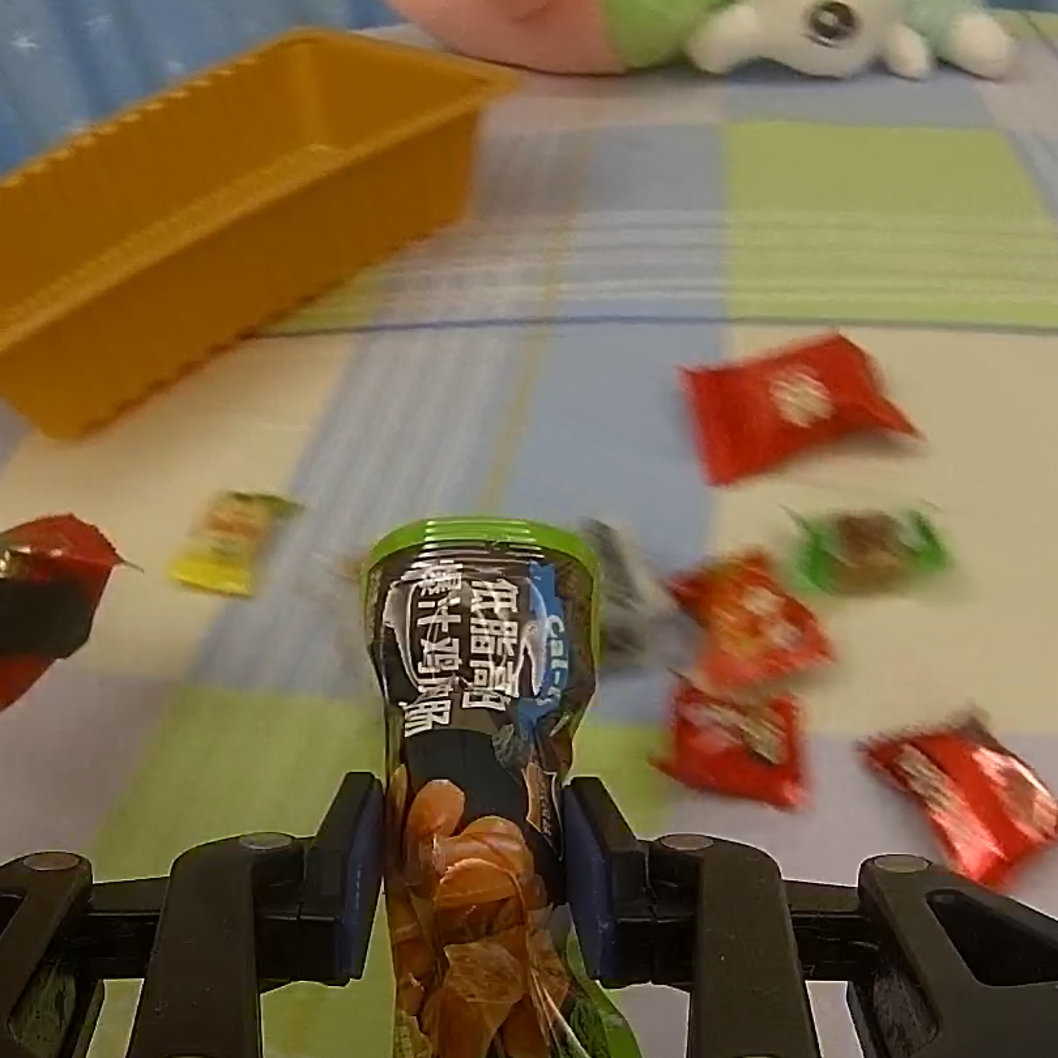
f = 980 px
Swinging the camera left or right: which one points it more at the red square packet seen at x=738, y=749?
right
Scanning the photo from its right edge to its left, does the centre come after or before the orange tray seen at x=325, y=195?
before
